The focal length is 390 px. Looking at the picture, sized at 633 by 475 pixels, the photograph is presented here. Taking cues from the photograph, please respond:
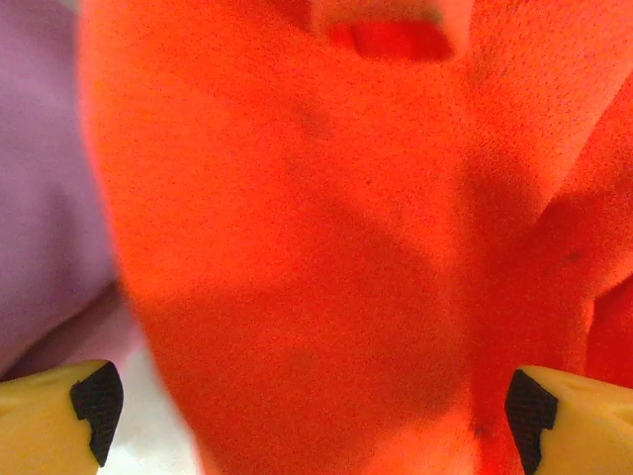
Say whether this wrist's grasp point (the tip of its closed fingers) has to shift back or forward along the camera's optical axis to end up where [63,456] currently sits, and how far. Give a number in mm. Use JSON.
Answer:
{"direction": "back", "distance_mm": 19}

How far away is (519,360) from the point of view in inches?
4.25

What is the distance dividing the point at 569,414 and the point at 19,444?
0.098 metres

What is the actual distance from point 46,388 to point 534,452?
0.102m

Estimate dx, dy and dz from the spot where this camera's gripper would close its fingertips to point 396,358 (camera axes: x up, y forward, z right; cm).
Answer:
(0.2, 1.4, 2.3)

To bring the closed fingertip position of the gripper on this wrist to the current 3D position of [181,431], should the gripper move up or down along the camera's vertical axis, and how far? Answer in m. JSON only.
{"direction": "down", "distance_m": 0.028}

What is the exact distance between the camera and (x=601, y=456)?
0.066 metres

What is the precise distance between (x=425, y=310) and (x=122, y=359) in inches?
3.70

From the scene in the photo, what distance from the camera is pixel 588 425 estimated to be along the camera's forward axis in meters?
0.068

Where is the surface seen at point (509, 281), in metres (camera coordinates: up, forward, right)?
(-0.011, 0.108, 0.056)

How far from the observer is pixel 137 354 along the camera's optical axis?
4.94 inches

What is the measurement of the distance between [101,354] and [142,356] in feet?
0.048

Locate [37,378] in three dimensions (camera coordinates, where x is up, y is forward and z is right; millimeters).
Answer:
(-29, 80, -57)

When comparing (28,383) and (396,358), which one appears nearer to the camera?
(28,383)

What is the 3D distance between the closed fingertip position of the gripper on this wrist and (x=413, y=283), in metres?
0.038

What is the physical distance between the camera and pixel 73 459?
7.8 centimetres

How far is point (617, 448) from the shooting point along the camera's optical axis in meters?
0.062

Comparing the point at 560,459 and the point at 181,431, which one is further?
the point at 181,431

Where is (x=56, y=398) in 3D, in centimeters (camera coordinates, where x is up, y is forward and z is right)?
(-3.0, 7.3, -4.8)

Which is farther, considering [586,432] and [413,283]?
[413,283]

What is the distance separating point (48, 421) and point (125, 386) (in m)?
0.056

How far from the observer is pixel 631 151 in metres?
0.099

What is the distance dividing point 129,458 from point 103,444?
0.040 metres

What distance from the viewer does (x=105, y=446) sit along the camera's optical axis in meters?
0.090

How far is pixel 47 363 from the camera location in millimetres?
102
